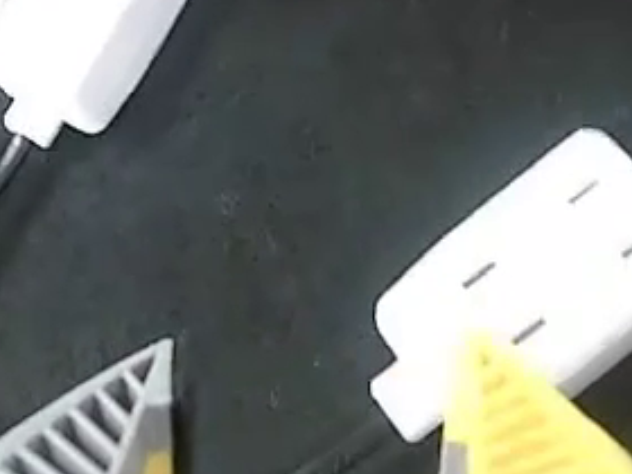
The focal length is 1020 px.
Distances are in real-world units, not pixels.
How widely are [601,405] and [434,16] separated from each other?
0.083 meters

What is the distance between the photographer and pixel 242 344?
201 mm

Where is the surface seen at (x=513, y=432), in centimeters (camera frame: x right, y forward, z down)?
(2.0, 10.7, 2.0)

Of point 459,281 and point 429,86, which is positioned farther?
point 429,86

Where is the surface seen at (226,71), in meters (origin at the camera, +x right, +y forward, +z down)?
(-0.019, 0.221, -0.036)

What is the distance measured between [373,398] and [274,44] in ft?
0.259

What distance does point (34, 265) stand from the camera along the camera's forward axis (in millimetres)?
220

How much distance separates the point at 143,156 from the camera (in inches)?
8.67

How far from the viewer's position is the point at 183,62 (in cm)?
22.5

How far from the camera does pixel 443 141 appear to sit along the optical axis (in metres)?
0.202

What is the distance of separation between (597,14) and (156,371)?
0.127 metres

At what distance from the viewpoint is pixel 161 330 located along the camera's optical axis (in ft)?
0.679

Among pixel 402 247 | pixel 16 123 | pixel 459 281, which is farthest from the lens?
pixel 16 123

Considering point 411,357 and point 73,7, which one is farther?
point 73,7

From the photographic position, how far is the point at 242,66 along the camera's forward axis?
220 mm

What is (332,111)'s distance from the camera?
0.211 m

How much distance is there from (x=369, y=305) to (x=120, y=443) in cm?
9.9

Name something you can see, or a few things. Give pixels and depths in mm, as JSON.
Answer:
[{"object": "outlet socket", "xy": [551, 267], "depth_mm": 169}]
